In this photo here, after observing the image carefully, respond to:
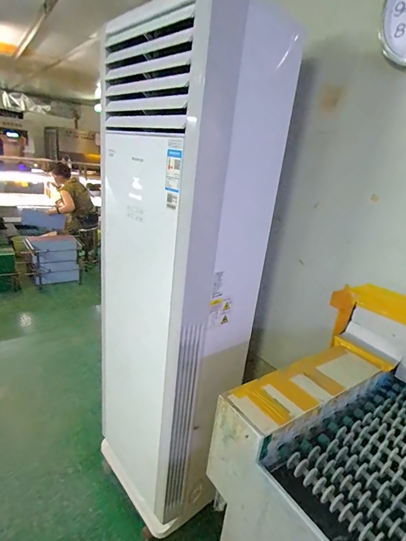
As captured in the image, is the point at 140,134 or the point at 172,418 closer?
the point at 140,134

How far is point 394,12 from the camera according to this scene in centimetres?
90.8

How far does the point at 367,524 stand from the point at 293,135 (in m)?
1.21

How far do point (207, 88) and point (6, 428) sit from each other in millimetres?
2342

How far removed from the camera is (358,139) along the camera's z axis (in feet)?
3.52

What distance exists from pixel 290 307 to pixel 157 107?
89.8 centimetres

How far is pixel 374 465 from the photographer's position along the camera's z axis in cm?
73.1

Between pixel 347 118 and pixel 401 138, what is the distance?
20.1 centimetres

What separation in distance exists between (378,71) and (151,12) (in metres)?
0.69

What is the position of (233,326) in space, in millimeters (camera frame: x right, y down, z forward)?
(118, 214, 1225)

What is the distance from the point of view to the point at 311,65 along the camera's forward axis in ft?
3.91

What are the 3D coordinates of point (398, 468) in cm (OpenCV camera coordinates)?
(45.3, 45.8, 73.5)

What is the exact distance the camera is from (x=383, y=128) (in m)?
1.01

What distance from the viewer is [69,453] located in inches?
75.03

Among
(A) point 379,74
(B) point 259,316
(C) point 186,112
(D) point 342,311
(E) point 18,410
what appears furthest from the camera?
(E) point 18,410

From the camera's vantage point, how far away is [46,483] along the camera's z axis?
1.68m

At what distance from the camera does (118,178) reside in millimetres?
1221

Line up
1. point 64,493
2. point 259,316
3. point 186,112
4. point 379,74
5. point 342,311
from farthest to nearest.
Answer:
1. point 64,493
2. point 259,316
3. point 342,311
4. point 379,74
5. point 186,112

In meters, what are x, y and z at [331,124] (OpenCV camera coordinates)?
(0.450, -0.512, 1.139)

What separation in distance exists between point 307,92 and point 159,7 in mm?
591

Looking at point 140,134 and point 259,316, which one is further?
point 259,316

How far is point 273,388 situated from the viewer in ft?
2.65
